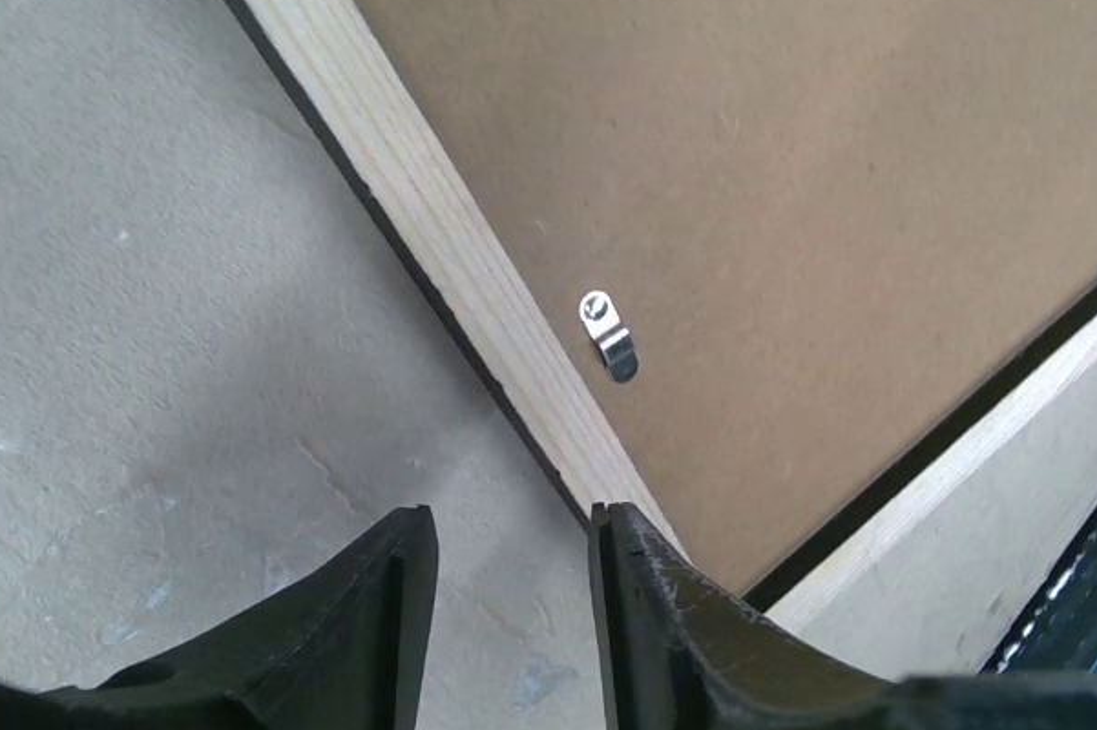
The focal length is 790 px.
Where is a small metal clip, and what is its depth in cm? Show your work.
Location: (595, 309)
Opposite edges: (589, 292), (631, 377)
Span in pixels = sqrt((631 - 589)^2 + (377 - 292)^2) = 95 px
Physical span: about 2.2 cm
Depth = focal length * physical span / span in pixels = 790 * 2.2 / 95 = 18.3 cm
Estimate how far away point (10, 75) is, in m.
0.12
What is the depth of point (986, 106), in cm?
20.2
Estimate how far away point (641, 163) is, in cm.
16.5
